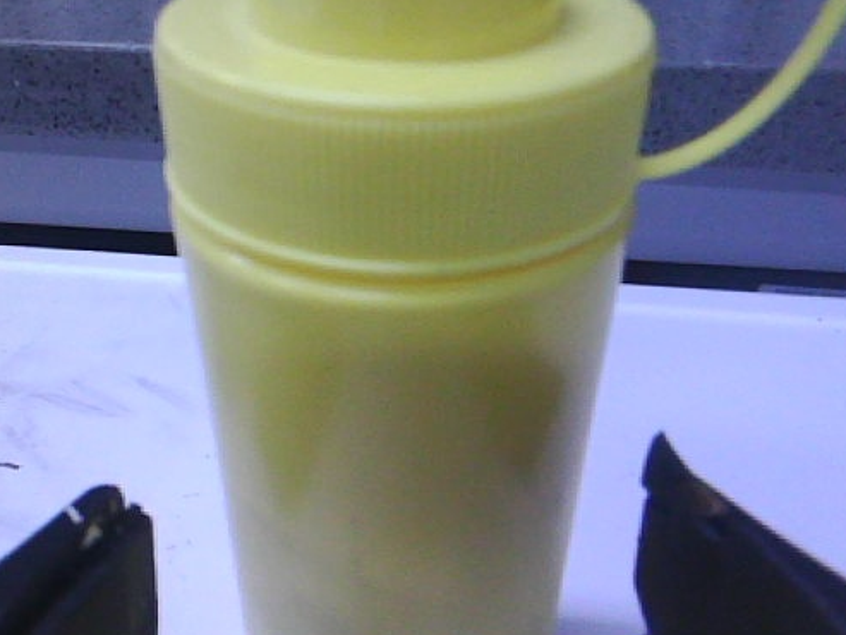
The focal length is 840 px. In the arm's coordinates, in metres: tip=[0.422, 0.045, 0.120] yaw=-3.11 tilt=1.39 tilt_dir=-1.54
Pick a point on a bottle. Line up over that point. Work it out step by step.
Bottle: at (402, 103)
Spot straight below the gripper: (393, 539)
Gap right in the image ≈ 0.002 m
Gap up in the image ≈ 0.002 m
Image right, in the arm's axes = (cos(yaw), sin(yaw)) = (cos(-3.11), sin(-3.11)) = (-1.000, -0.032)
Image up, in the arm's axes = (-sin(yaw), cos(yaw)) = (0.032, -1.000)
Move = gap right · image right + gap up · image up = 0.002 · (-1.000, -0.032) + 0.002 · (0.032, -1.000) = (-0.002, -0.002) m
Goal = tip + move = (0.422, 0.045) + (-0.002, -0.002) = (0.420, 0.043) m
Distance to move = √((-0.002)² + (-0.002)²) = 0.003 m
Lined up before the move (within 0.02 m)? 0.003 < 0.02, so yes
